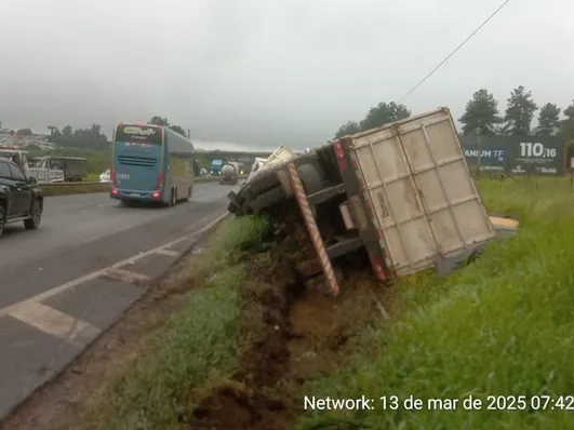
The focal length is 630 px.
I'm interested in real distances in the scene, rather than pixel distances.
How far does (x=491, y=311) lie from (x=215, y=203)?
91.9 feet

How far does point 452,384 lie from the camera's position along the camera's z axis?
3922 millimetres

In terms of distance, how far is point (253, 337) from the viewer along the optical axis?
5.94 m

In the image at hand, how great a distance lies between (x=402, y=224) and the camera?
8296 millimetres

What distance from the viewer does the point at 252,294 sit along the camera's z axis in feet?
25.8

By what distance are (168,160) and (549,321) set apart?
2381 centimetres

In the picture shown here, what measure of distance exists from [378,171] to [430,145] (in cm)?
82

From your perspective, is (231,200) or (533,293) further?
(231,200)

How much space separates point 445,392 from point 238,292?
4389mm

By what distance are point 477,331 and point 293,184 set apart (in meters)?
4.28

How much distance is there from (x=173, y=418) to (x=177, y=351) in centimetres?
137

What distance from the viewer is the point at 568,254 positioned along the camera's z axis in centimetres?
556

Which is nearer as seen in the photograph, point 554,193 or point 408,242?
point 408,242

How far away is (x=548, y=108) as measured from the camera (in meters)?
20.6

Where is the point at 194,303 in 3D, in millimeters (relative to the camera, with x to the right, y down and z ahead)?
(-1127, 1068, 7628)

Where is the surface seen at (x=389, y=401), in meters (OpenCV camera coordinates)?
(0.63, 1.15, 3.90)

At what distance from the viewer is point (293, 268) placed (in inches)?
371

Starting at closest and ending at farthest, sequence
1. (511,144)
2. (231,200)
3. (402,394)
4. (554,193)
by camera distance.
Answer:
(402,394), (554,193), (231,200), (511,144)

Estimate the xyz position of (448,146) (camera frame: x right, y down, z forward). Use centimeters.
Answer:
(218, -93, 857)

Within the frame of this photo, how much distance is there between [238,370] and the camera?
16.1ft

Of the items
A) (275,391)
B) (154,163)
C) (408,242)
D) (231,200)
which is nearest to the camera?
(275,391)

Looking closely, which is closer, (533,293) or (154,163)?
(533,293)

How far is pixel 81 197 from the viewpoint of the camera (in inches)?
1261
